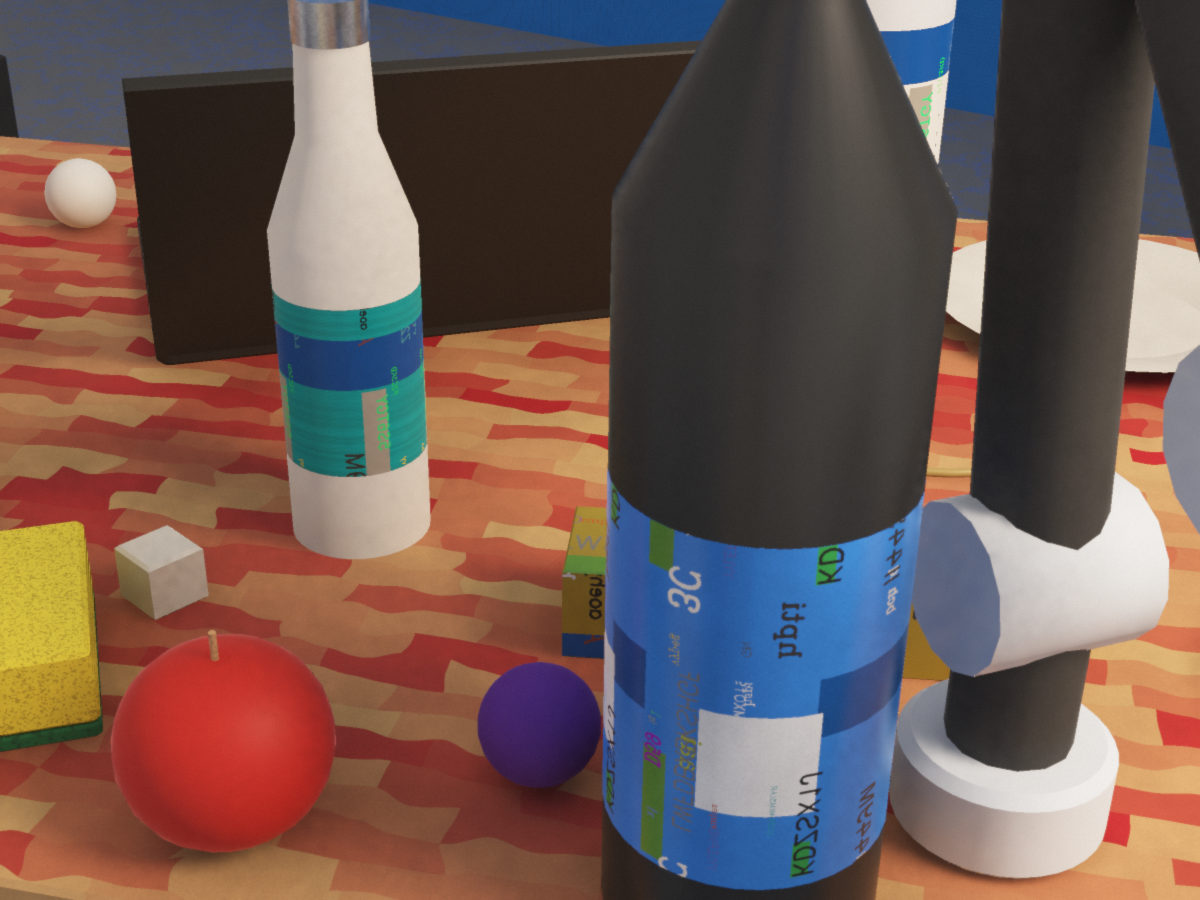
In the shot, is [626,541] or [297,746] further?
[297,746]

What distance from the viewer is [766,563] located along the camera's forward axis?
427 mm

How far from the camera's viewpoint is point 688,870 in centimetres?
48.2

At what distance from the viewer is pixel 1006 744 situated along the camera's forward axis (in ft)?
1.745

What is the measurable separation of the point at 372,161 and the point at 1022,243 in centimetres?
27.7

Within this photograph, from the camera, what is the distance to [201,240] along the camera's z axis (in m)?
0.801

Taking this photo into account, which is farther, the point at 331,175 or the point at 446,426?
the point at 446,426

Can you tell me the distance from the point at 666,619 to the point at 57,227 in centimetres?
72.4

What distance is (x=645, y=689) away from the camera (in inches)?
18.26

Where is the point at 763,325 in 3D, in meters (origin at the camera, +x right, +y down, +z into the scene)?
(0.039, -0.030, 0.396)

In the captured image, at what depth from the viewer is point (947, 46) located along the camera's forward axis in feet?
3.000

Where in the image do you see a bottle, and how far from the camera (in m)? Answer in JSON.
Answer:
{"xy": [347, 304], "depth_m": 0.653}

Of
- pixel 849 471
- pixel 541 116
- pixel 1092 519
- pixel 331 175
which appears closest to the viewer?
pixel 849 471

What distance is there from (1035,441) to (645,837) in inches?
6.39

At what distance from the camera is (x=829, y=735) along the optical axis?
458 mm

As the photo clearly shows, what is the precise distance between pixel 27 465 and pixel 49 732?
217 millimetres

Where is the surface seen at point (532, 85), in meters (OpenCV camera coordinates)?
(-0.031, -0.168, 0.769)

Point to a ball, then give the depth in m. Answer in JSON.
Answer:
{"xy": [80, 193], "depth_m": 1.020}

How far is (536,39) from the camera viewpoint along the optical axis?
189.35 inches
